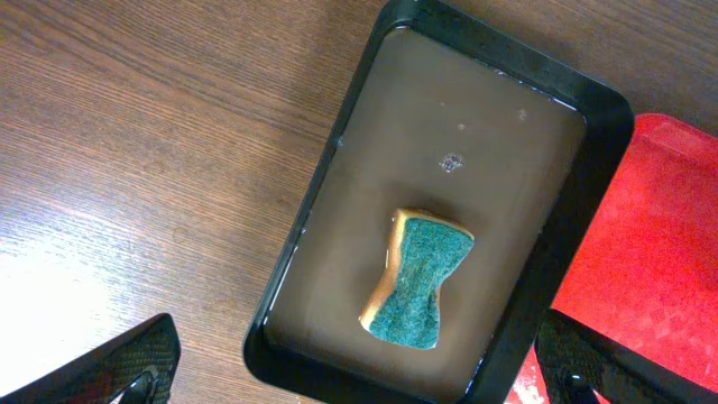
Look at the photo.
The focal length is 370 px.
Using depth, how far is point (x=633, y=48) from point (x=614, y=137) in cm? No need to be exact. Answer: About 9 cm
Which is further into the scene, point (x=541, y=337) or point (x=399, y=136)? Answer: Point (x=399, y=136)
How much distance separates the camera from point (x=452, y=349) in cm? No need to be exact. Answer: About 29 cm
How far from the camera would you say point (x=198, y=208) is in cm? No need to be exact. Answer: About 26 cm
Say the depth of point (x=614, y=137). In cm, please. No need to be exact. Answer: About 25 cm
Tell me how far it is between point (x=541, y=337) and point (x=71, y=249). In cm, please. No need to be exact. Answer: About 30 cm
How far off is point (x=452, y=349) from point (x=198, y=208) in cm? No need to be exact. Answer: About 22 cm
